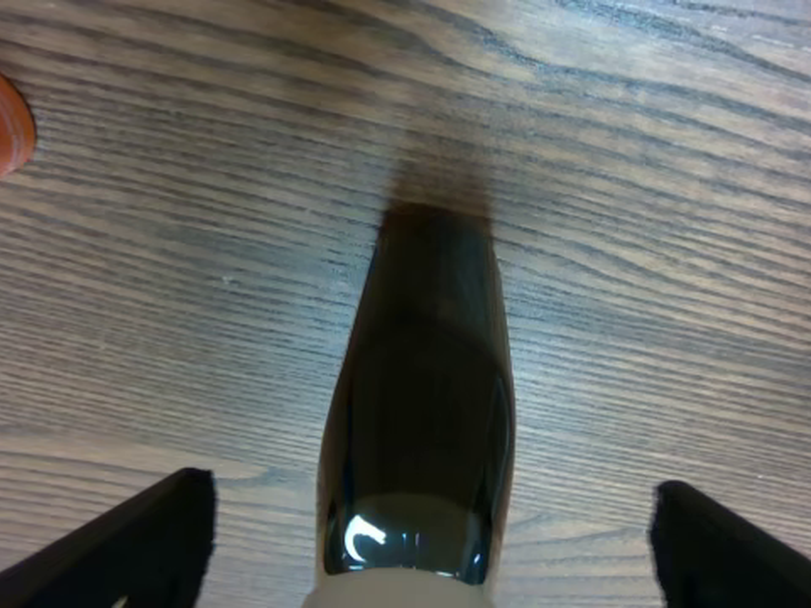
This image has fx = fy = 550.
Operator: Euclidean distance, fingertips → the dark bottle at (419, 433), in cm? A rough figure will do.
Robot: Around 2 centimeters, I'd say.
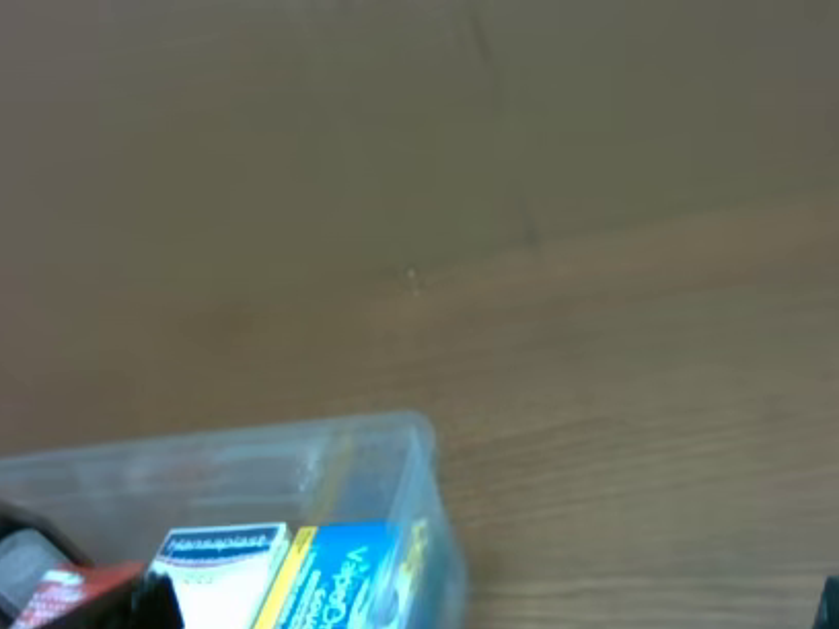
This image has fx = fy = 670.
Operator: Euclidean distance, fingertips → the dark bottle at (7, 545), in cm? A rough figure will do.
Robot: Around 41 centimeters, I'd say.
